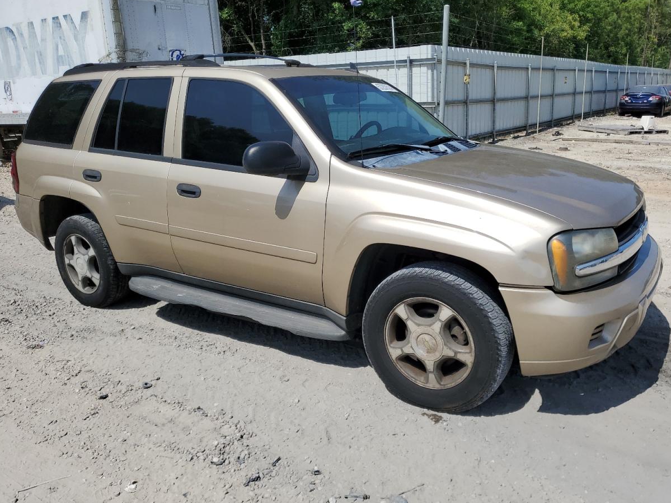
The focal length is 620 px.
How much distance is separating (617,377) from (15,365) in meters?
3.85

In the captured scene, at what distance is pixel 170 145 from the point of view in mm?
4256

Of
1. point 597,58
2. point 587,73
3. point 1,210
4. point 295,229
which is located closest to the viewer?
point 295,229

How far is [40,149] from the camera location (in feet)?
16.9

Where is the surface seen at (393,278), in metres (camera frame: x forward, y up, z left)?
(3.38, -0.15, -0.31)

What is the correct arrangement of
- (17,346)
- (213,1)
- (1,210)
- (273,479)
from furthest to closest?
1. (213,1)
2. (1,210)
3. (17,346)
4. (273,479)

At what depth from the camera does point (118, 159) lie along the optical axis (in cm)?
455

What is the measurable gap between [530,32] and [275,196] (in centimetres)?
4451

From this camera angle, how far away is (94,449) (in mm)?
3213

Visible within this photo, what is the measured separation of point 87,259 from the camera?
16.4 feet

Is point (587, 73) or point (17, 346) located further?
point (587, 73)

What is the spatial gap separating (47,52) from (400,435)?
10320mm

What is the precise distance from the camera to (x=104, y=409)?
11.8 ft

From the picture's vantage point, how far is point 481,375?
10.4ft

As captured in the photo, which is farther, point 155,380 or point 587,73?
point 587,73

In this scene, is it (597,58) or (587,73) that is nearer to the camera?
(587,73)

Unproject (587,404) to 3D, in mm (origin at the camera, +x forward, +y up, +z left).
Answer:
(3472, -851, -1402)

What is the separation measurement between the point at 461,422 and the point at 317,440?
787 millimetres

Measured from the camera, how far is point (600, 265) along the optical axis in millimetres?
3047

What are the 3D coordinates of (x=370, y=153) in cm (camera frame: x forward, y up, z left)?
(377, 60, -21)

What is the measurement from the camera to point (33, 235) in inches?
213

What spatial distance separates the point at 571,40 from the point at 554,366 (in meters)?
49.6

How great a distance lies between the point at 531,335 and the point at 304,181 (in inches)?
60.0
